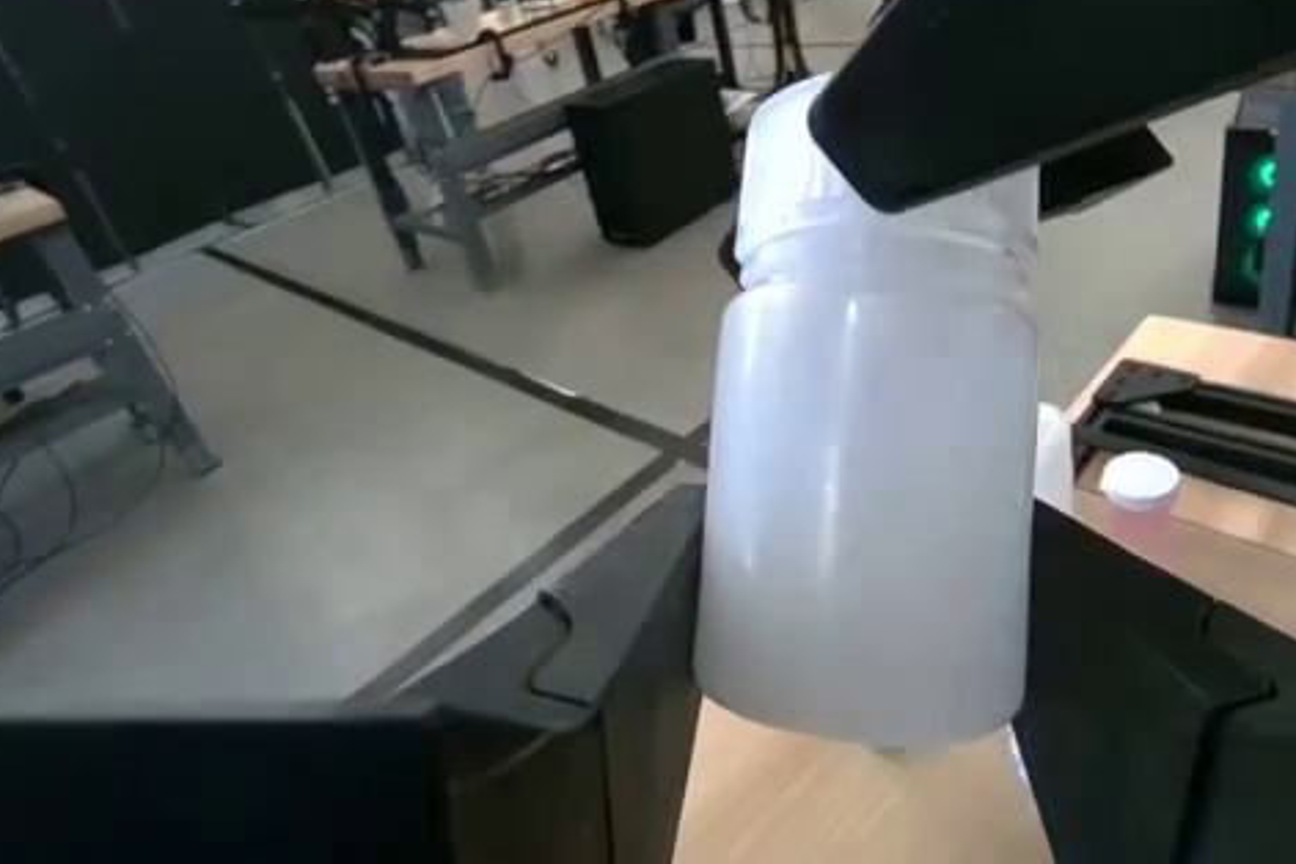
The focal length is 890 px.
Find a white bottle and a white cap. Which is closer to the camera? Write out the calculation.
White bottle: at (873, 397), depth ≈ 8.6 cm
White cap: at (1143, 480), depth ≈ 32.8 cm
Compare the depths: 8.6 < 32.8
Closer to the camera: white bottle
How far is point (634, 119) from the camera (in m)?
3.20
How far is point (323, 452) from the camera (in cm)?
251.8
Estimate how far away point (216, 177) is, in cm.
429.4
